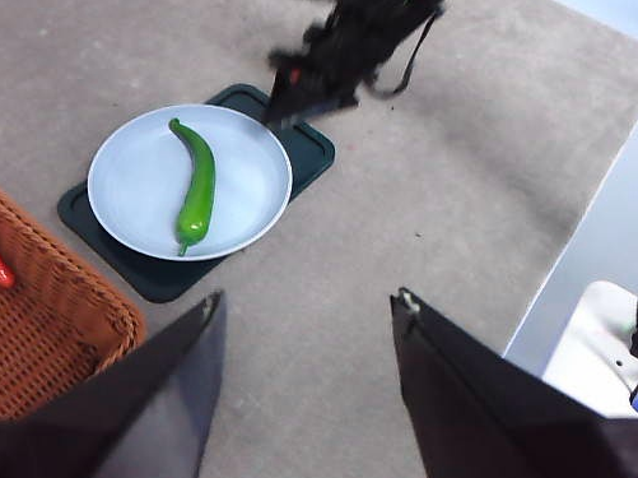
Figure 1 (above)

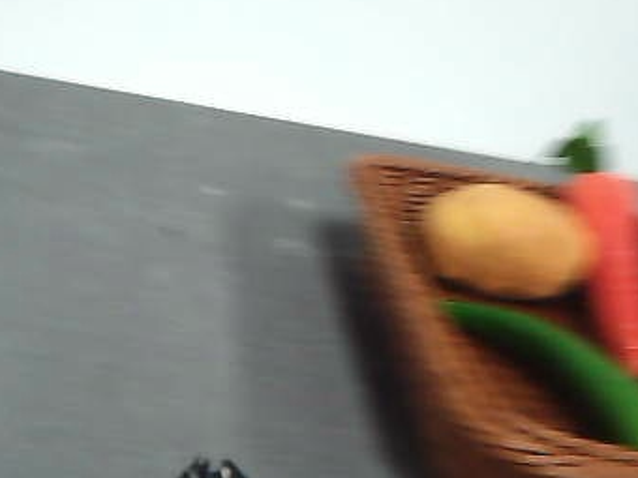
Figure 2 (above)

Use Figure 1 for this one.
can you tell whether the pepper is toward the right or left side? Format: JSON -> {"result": "left"}
